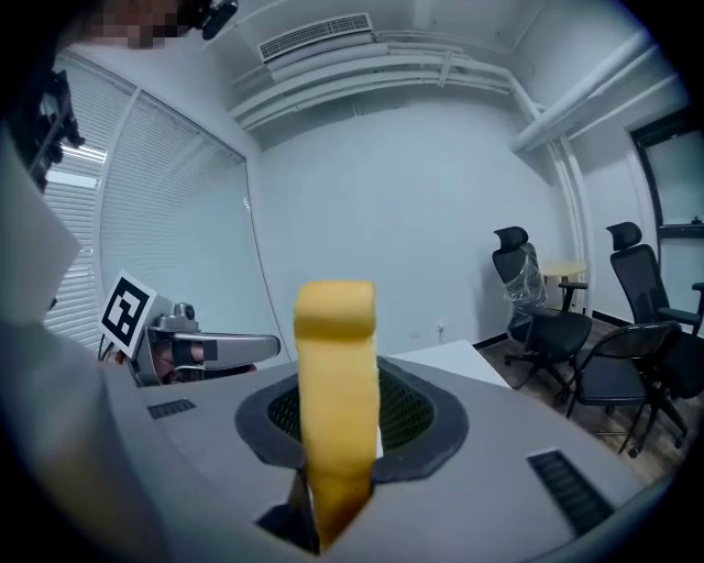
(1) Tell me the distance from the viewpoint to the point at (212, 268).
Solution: 34.7 in.
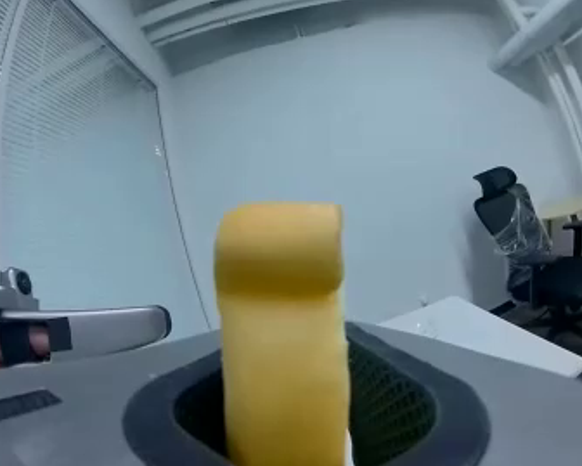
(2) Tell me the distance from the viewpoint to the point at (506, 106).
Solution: 66.9 in.
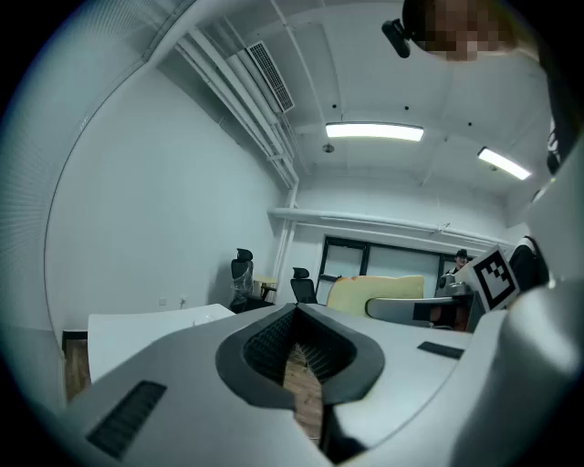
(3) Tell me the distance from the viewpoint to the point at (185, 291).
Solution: 53.0 in.
